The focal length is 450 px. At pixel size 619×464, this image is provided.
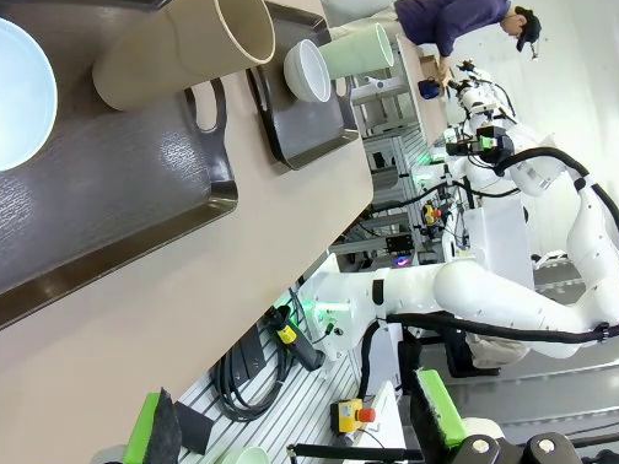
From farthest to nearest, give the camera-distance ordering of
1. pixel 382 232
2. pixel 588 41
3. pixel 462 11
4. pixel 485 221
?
1. pixel 588 41
2. pixel 382 232
3. pixel 485 221
4. pixel 462 11

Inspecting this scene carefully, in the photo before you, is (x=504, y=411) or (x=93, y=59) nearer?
(x=93, y=59)

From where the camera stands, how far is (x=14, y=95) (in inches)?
10.28

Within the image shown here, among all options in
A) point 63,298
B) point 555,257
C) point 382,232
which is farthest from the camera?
point 555,257

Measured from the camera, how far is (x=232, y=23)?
37.2cm

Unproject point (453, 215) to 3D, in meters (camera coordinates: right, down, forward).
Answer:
(0.876, -0.099, 2.607)

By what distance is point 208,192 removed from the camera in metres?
0.51

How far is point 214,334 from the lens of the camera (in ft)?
1.62

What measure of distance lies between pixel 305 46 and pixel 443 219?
1.99 metres

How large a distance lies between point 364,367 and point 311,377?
0.914ft

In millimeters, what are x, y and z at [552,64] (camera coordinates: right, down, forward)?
(2548, -1718, 3934)

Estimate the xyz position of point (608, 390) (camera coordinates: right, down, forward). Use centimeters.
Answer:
(253.4, 132.5, 298.2)

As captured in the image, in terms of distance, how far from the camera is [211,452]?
650 millimetres

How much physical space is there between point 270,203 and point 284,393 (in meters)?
0.44

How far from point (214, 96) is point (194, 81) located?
20.6 centimetres

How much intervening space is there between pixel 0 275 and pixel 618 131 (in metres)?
4.78

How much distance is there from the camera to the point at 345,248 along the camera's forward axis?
257.1cm

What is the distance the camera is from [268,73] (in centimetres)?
69.1

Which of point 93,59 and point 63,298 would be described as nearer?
point 63,298

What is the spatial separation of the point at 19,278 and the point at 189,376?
0.22 meters

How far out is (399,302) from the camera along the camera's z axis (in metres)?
0.95

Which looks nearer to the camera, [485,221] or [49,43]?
[49,43]

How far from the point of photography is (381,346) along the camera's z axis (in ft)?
4.25
